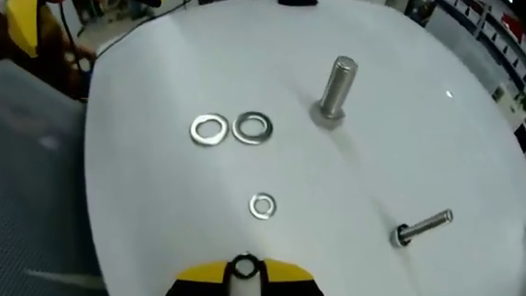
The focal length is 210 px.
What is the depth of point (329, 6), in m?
0.373
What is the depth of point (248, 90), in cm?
20.4
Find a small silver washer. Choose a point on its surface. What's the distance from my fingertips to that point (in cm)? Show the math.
Where the fingertips would meet: pixel (244, 264), depth ≈ 12.5 cm
Small silver washer: pixel (213, 140), depth ≈ 17.5 cm
Forward = object depth − fingertip depth = 17.5 − 12.5 = 5.0 cm
Right of the fingertips ≈ -2.5 cm
Down from the fingertips ≈ -8.8 cm
Straight-line distance = √(forward² + right² + down²) = √(5.0² + (-2.5)² + (-8.8)²) = 10.4 cm
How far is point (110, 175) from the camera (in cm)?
16.6
